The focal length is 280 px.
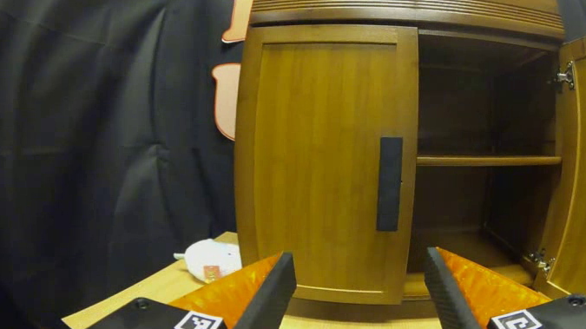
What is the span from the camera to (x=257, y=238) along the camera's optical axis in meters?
0.476

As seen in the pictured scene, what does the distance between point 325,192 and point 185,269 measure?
0.496m

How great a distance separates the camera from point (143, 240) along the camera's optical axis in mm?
959

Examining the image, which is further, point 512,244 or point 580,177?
point 512,244

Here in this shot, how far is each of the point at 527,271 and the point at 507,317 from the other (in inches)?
20.80

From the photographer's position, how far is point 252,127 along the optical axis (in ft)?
1.444

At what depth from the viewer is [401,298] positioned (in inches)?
16.59

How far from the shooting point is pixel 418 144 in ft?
2.286

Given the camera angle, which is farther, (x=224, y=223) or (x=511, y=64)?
(x=224, y=223)

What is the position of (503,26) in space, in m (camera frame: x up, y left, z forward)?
(0.246, -0.323, 0.293)

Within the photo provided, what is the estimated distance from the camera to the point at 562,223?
27.8 centimetres

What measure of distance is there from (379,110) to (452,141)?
0.422 metres

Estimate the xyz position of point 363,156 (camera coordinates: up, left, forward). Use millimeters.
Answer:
(12, -104, 403)

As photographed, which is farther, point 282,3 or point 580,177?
point 282,3

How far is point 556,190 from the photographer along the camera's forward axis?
0.313 meters

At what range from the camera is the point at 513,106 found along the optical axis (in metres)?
0.483

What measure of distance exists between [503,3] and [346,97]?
33.5cm
